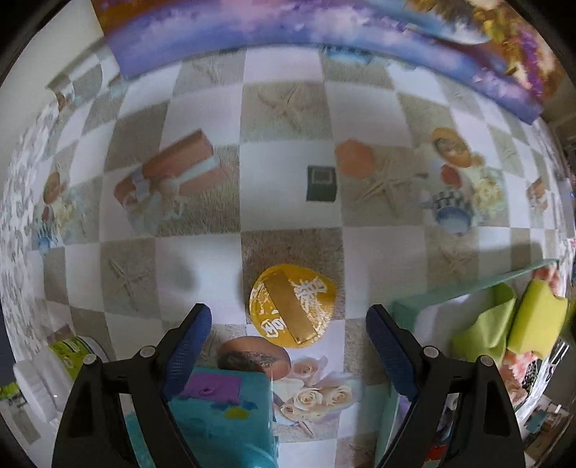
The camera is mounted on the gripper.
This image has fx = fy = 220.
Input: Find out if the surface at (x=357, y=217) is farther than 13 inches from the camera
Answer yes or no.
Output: no
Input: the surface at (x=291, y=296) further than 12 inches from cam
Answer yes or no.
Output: no
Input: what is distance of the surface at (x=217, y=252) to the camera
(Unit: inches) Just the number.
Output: 5.6
